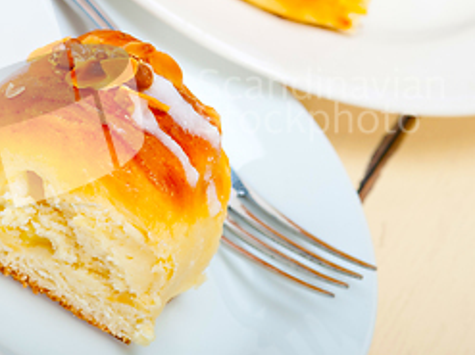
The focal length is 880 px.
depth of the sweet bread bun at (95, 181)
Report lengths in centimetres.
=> 20.2 cm
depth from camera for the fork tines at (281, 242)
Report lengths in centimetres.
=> 23.6 cm
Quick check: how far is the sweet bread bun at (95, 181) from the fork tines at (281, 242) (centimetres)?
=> 6.2 cm
